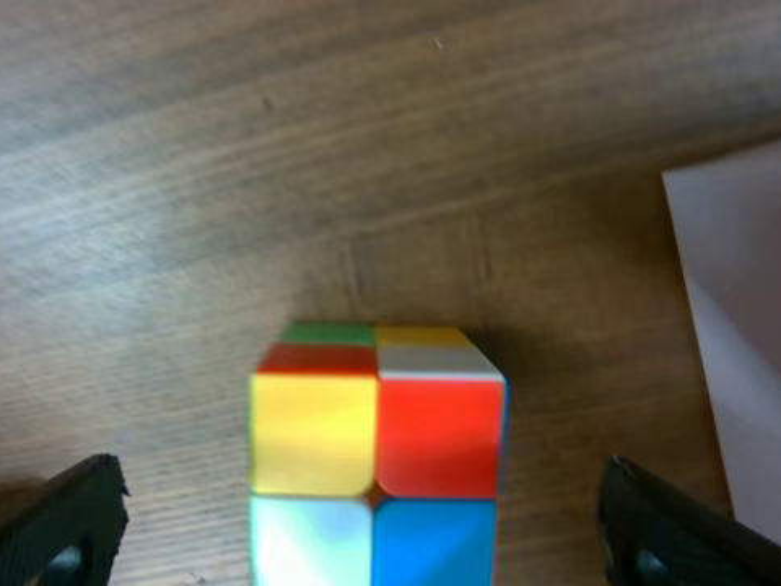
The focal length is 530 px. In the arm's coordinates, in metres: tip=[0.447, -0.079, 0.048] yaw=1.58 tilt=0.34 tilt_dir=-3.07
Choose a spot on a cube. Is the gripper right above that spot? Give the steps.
Cube: pixel (378, 432)
Spot straight below the gripper: (359, 458)
Offset right in the picture ≈ 0.004 m
Offset up in the picture ≈ 0.006 m
Picture right, in the arm's axes = (cos(yaw), sin(yaw)) = (cos(1.58), sin(1.58)) = (-0.009, 1.000)
Picture up, in the arm's axes = (-sin(yaw), cos(yaw)) = (-1.000, -0.009)
Move = offset right × picture right + offset up × picture up = 0.004 × (-0.009, 1.000) + 0.006 × (-1.000, -0.009) = (-0.006, 0.004) m
Target = tip + move = (0.447, -0.079) + (-0.006, 0.004) = (0.441, -0.075) m
Length of the move = √((-0.006)² + 0.004²) = 0.007 m
Lined up (within 0.02 m)? 0.007 < 0.02, so yes
